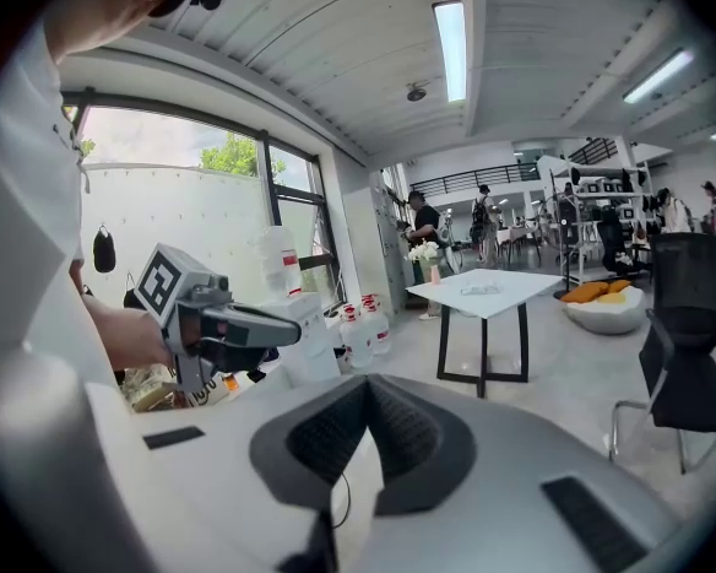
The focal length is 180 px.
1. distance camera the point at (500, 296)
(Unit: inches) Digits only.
28.8
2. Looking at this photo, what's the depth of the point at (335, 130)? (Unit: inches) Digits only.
84.0
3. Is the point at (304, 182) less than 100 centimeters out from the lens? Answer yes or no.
no
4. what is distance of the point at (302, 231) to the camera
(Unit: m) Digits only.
2.164
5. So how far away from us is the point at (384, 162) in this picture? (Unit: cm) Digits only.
309.7
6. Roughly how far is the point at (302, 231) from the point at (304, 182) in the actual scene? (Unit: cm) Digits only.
72.6
